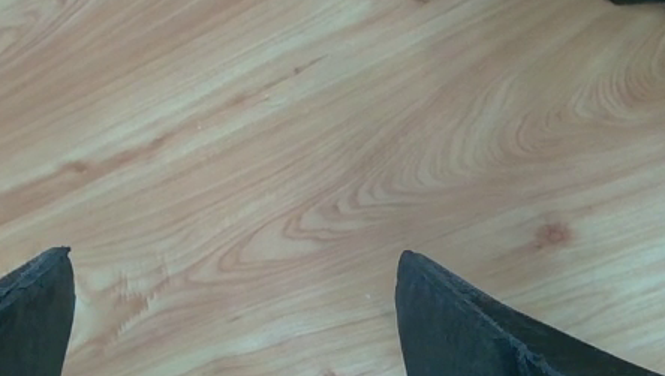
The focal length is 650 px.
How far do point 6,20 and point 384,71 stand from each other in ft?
0.848

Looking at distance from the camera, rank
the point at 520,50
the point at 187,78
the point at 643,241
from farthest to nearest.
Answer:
the point at 187,78
the point at 520,50
the point at 643,241

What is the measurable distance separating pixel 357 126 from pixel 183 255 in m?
0.123

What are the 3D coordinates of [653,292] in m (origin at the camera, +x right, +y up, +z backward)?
(0.147, -0.049, -0.323)

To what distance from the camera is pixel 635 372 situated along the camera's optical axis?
0.089 meters

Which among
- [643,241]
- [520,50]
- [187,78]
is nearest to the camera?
[643,241]

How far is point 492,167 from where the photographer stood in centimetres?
34.3

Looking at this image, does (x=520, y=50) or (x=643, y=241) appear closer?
(x=643, y=241)

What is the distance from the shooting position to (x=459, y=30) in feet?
1.167

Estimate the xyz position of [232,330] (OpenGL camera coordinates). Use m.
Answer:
(-0.056, -0.079, -0.356)

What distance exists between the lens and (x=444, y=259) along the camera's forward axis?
1.121 ft

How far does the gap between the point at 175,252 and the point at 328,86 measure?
5.08 inches

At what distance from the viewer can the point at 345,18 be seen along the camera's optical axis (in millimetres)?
368

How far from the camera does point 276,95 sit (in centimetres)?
37.0

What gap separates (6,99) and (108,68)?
0.256ft

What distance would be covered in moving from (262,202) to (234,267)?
0.130 ft

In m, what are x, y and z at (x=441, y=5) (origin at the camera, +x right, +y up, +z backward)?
(0.057, 0.098, -0.359)

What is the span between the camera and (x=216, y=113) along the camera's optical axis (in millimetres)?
375

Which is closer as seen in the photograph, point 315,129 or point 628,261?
point 628,261

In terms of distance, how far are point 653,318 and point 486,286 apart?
0.074 meters

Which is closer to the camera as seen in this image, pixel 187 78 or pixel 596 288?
pixel 596 288

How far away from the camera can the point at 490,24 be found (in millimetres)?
353

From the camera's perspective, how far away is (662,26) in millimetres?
338
